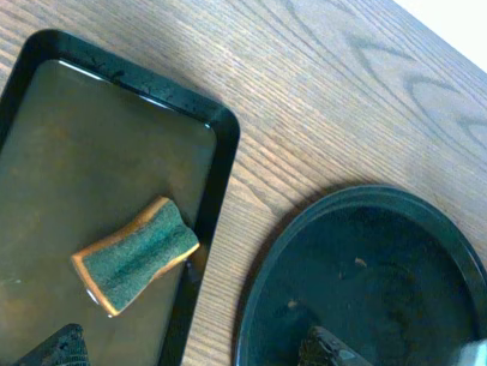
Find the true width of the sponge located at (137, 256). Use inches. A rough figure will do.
2in
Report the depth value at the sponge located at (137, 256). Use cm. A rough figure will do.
31cm
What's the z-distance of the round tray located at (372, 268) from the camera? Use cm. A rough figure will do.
43cm
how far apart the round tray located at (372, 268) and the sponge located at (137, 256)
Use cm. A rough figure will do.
27cm
